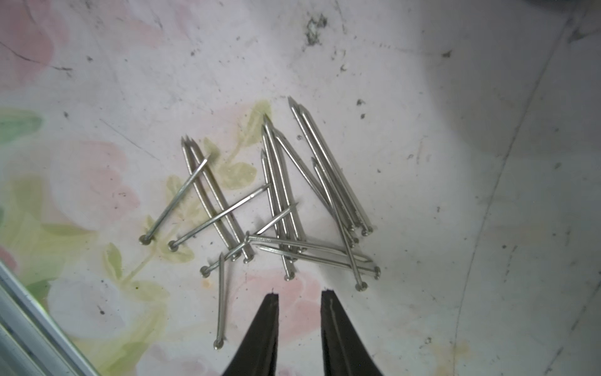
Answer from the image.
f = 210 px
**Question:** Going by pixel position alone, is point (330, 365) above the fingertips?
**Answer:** no

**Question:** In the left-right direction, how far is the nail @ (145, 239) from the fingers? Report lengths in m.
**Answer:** 0.101 m left

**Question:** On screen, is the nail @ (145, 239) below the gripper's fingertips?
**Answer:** no

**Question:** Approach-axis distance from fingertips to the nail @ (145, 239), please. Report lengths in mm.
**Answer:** 45 mm

